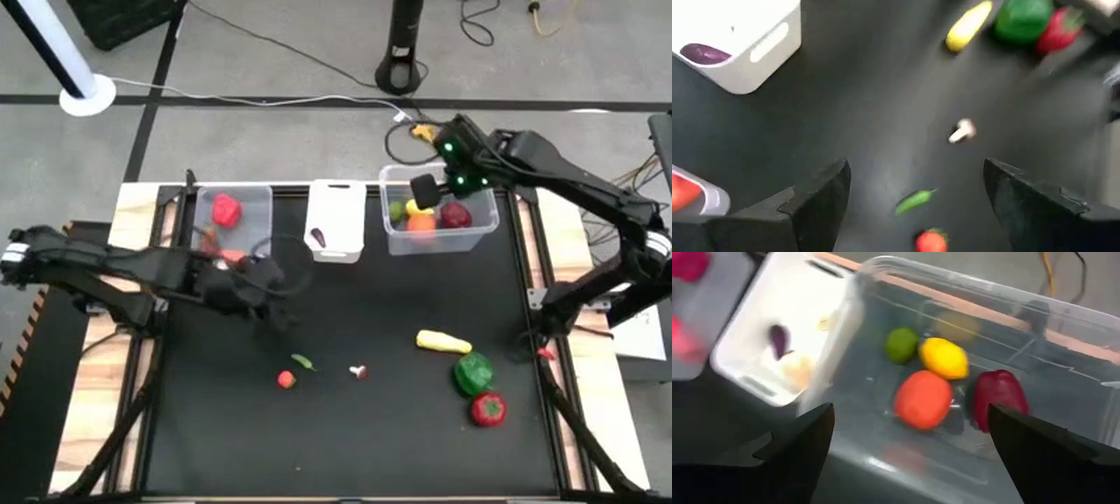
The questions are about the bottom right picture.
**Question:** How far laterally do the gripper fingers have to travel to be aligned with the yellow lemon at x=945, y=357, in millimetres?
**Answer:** About 55mm right.

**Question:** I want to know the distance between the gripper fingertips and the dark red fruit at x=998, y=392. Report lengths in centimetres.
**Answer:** About 20.7cm.

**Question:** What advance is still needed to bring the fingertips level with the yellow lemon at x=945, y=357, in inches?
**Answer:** 7.6in or so.

